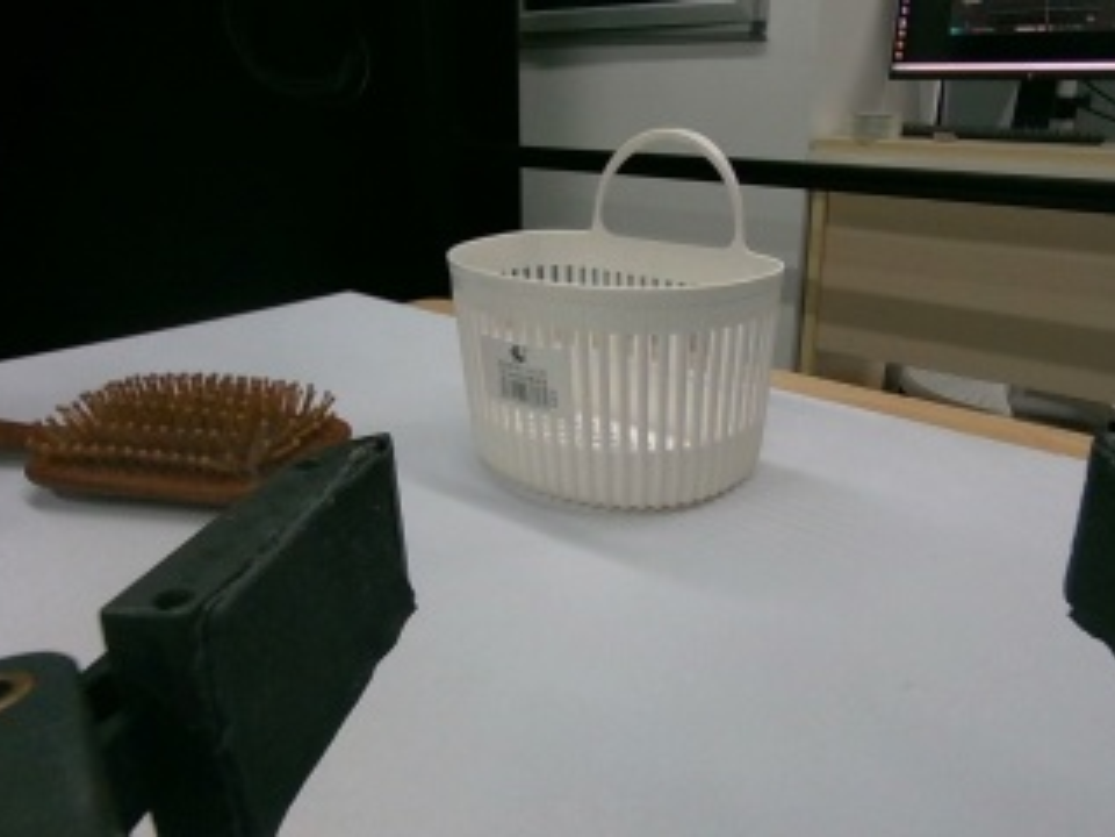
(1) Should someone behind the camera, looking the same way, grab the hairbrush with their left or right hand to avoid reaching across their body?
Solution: left
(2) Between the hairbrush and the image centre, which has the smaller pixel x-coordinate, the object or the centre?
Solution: the object
